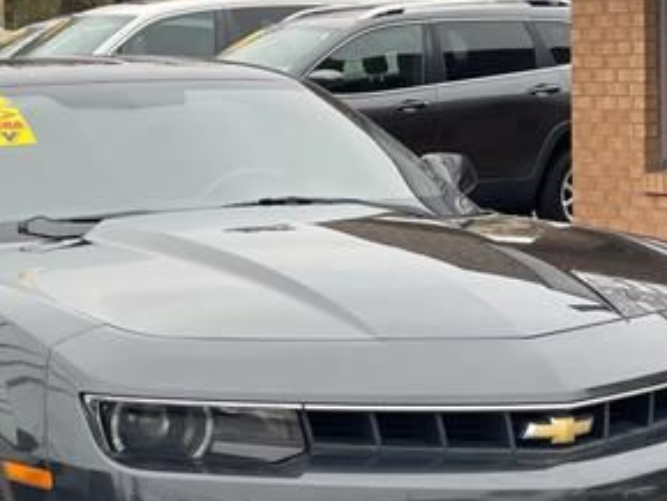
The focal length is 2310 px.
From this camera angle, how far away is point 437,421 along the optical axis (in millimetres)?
4443

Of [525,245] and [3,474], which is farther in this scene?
[525,245]

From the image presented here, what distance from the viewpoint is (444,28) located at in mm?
15966

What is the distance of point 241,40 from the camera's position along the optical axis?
1650 cm

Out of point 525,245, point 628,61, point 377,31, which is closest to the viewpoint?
point 525,245

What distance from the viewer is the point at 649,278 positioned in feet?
17.1

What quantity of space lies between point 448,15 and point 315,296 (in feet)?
37.3

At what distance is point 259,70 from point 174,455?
2.46m

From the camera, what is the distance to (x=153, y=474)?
435cm

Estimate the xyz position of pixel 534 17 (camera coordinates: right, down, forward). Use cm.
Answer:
(142, -165, 1656)

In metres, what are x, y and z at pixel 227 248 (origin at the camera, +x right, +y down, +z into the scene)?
(-0.24, -0.01, 5.25)

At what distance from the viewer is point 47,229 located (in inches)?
218

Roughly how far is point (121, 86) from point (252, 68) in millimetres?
559

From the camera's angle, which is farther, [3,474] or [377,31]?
[377,31]

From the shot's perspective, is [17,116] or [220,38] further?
[220,38]

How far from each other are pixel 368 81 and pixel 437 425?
443 inches

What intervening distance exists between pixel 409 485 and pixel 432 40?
1171 centimetres

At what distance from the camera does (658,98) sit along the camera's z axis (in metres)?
12.8

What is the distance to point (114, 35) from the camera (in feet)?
51.7

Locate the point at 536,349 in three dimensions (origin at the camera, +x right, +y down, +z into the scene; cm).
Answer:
(40, 20, 460)

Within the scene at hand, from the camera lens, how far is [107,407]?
4.42 meters

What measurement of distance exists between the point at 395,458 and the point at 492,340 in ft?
1.18

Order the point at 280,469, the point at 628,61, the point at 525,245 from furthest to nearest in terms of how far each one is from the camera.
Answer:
1. the point at 628,61
2. the point at 525,245
3. the point at 280,469
